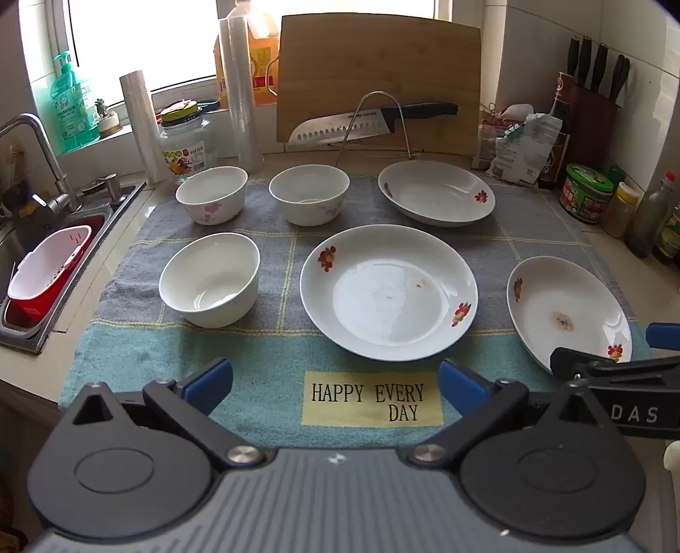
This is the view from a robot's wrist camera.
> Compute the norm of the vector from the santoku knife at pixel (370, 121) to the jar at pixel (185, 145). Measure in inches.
12.8 inches.
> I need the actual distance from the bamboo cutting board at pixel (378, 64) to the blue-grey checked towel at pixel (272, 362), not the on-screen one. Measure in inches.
19.0 inches.
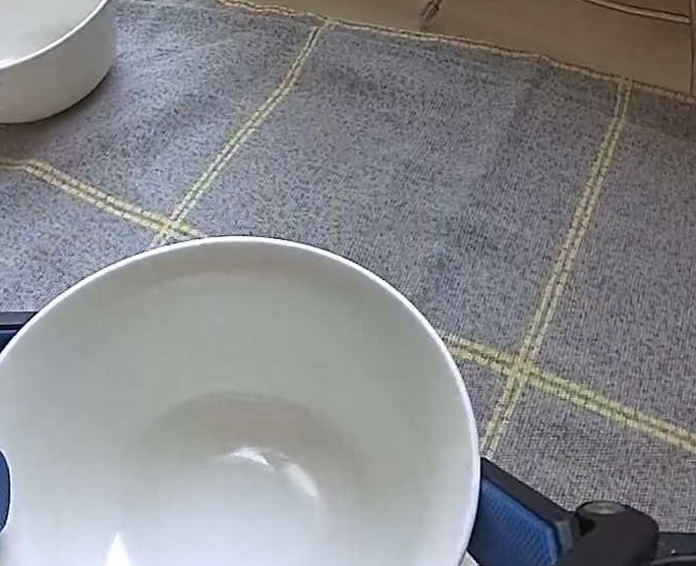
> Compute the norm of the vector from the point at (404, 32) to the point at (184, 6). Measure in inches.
4.9 inches.
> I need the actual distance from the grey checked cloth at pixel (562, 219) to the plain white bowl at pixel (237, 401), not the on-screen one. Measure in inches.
7.0 inches.
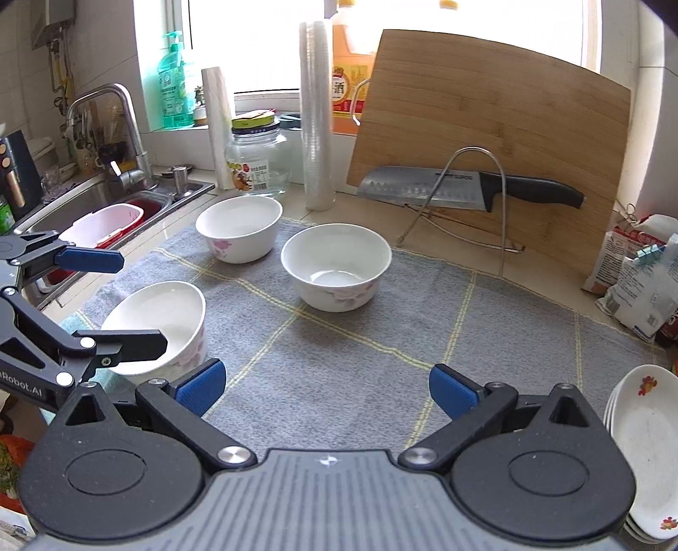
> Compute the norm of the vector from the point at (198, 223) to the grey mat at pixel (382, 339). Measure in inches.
10.2 inches.
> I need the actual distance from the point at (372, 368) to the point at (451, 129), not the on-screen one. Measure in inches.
11.7 inches.
